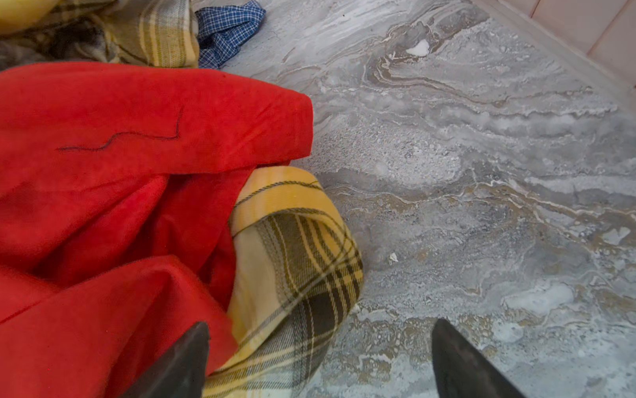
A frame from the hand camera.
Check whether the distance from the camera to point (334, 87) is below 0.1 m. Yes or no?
No
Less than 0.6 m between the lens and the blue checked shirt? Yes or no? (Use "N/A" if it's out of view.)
Yes
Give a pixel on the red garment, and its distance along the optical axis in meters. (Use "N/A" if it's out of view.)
(103, 137), 0.12 m
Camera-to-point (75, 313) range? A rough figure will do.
The camera is 0.10 m from point (75, 313).
